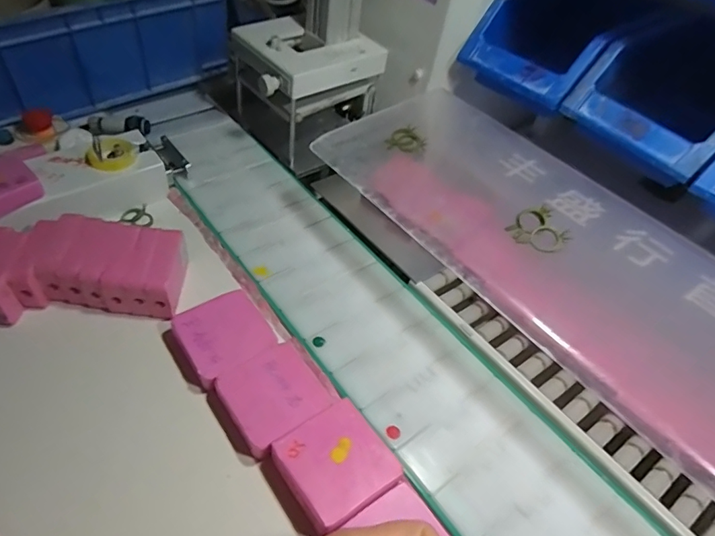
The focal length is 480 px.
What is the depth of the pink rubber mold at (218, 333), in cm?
40.2
